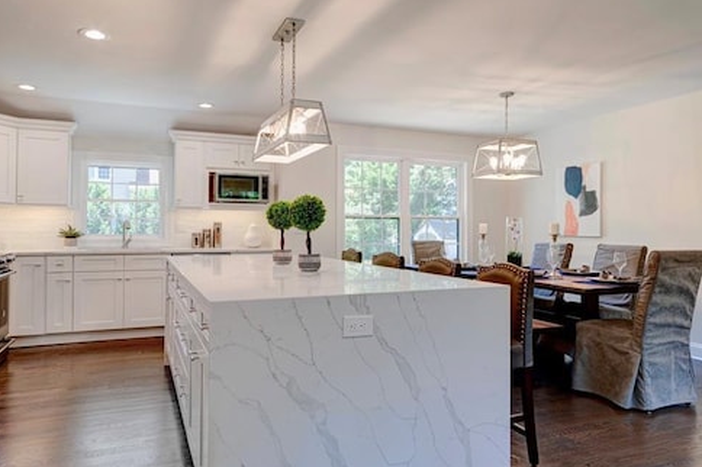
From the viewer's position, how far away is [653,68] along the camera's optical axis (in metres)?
3.92

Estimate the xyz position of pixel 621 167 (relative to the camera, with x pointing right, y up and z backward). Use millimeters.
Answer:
(2954, 727, -5291)

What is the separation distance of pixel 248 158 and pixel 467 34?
318cm

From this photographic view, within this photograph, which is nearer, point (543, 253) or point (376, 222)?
point (543, 253)

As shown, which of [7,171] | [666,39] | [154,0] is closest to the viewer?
[154,0]

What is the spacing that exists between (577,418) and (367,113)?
146 inches

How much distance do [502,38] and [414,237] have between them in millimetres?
3544

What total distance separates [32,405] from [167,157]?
3292 mm

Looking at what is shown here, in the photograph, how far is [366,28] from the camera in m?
3.09

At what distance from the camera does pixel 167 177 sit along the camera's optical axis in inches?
222

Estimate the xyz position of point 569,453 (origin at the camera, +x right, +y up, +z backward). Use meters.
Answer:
(1.14, -1.15, -2.57)

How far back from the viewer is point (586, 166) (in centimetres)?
568

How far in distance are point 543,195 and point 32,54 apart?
230 inches

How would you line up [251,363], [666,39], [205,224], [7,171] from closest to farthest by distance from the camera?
[251,363] < [666,39] < [7,171] < [205,224]

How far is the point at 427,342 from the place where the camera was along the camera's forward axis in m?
1.93

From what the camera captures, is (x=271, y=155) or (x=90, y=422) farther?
(x=271, y=155)

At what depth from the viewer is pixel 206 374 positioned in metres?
1.70

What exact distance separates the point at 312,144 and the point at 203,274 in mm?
1053

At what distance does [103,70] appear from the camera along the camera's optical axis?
386 centimetres

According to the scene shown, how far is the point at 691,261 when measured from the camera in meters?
3.22

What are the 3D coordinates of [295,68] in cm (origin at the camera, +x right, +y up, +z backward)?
(-46, 136, -384)

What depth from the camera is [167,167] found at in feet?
18.5

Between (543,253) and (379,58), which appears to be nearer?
(379,58)
